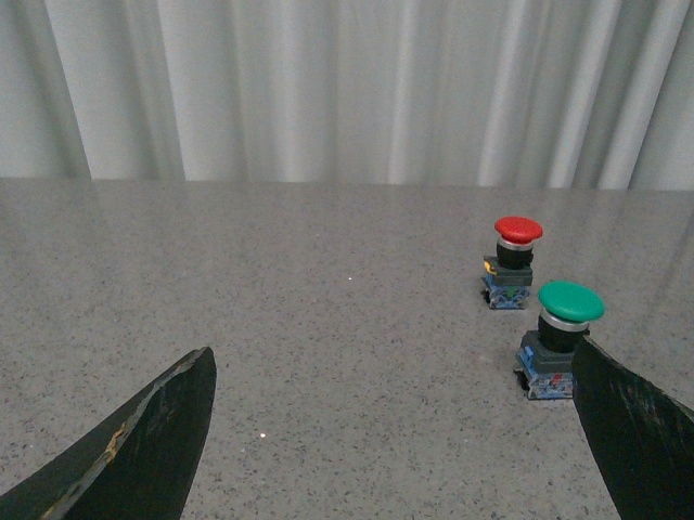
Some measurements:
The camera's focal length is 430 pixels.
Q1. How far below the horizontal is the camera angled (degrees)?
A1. 29 degrees.

